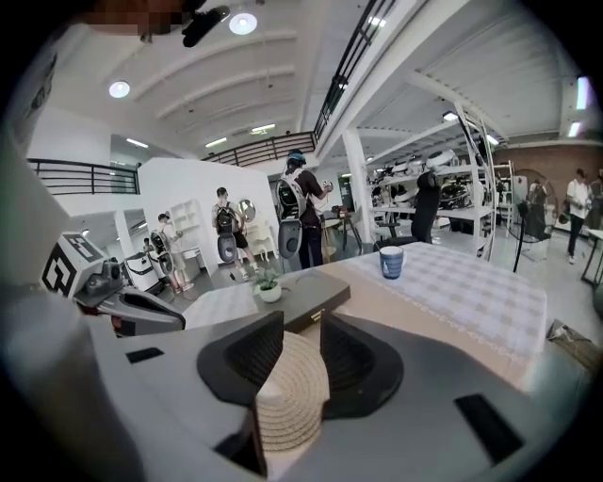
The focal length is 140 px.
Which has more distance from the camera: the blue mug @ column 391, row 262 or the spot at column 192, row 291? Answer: Looks like the spot at column 192, row 291.
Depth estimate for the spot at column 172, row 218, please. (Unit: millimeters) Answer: Roughly 2767 mm.
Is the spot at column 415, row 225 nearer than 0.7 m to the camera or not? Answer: no
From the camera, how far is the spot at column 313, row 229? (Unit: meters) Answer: Depth: 1.559 m.
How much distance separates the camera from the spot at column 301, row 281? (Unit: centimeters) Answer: Depth: 45.8 cm.
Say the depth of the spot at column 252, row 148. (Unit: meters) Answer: The camera is 4.248 m from the spot at column 252, row 148.
